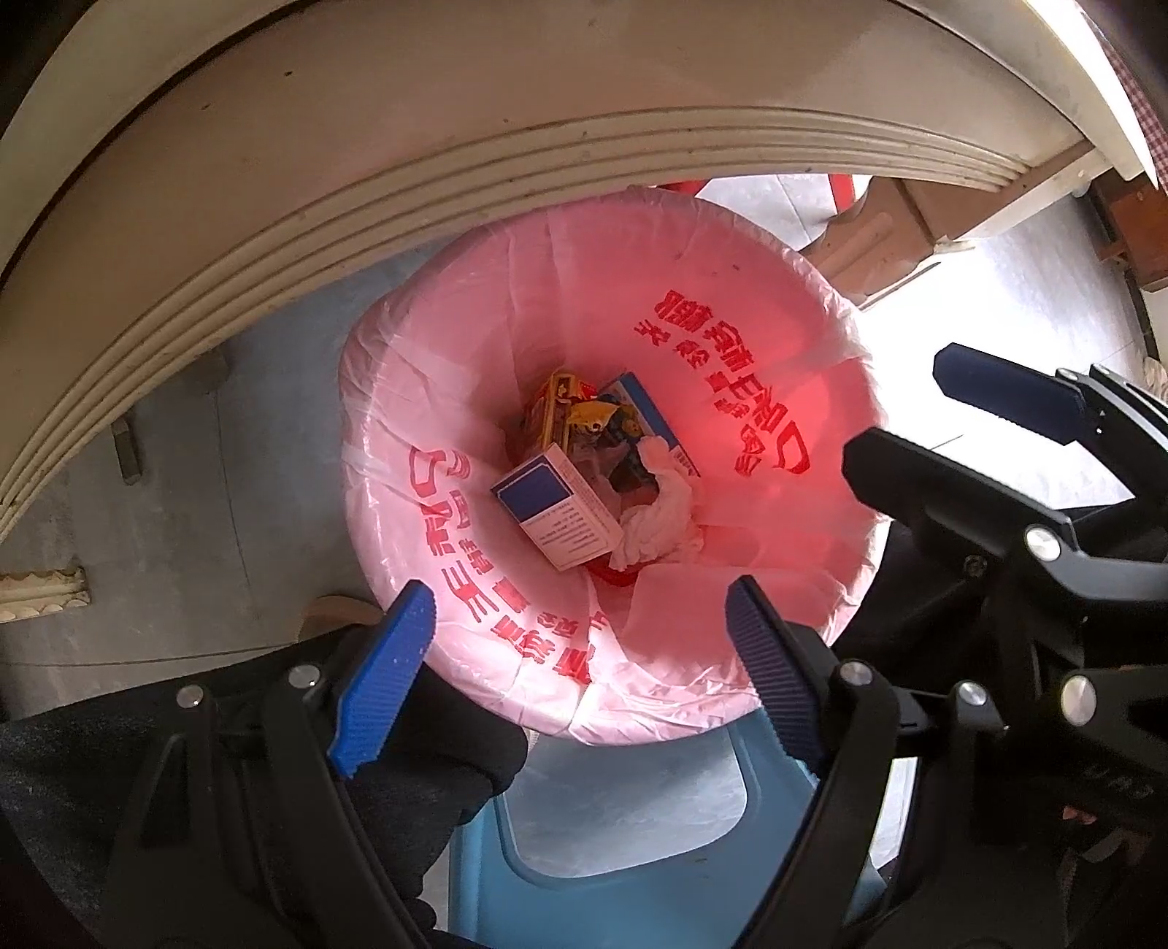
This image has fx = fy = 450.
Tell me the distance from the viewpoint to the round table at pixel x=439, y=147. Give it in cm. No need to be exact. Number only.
7
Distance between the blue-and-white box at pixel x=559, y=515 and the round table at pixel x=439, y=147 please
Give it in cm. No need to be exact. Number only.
27
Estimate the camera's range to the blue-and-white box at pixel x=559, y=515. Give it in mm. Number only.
319
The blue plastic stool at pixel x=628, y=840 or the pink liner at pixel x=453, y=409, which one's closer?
pink liner
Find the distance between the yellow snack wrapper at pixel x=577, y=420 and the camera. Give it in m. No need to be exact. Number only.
0.34
